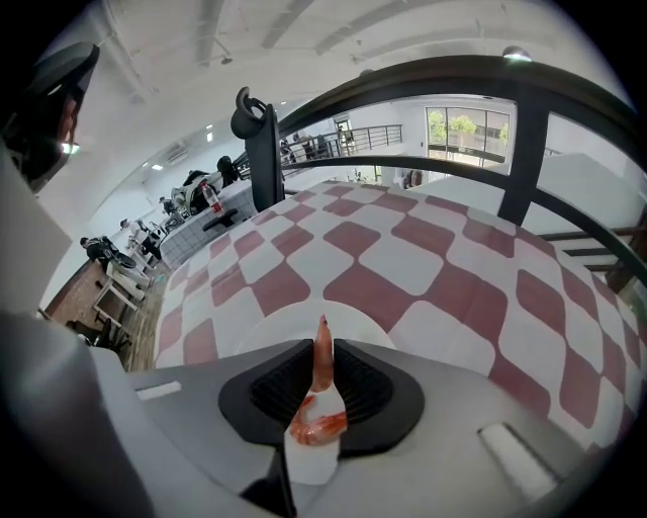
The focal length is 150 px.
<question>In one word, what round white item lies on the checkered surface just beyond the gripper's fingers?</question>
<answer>Plate</answer>
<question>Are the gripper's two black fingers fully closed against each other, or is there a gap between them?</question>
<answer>There is a gap between the two fingers, so the gripper is not fully closed.</answer>
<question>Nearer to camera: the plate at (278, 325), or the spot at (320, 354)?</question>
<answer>the spot at (320, 354)</answer>
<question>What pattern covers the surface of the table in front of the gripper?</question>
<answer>It has a checkered pattern of reddish and white squares.</answer>
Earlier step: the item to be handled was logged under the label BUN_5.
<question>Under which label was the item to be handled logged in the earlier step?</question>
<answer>BUN_5</answer>
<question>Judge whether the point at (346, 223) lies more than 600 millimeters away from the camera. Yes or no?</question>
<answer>no</answer>
